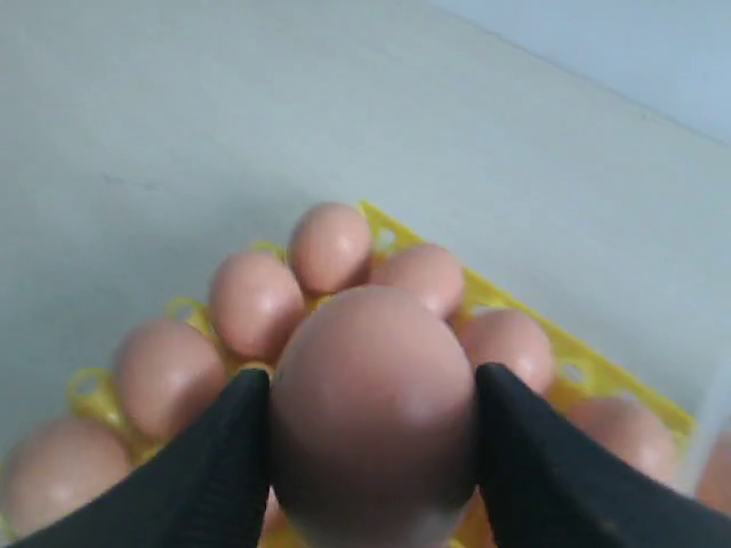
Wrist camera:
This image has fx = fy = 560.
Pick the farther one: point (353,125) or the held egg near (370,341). Point (353,125) is the more distant one.
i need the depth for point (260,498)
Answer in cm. I'd say 10.7 centimetres.
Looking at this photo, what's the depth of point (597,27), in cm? It's about 45.4 centimetres away.
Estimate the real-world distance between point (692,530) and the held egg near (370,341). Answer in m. About 0.054 metres.
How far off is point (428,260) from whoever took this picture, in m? 0.249 metres, roughly.
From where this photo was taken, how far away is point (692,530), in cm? About 6.1 centimetres.
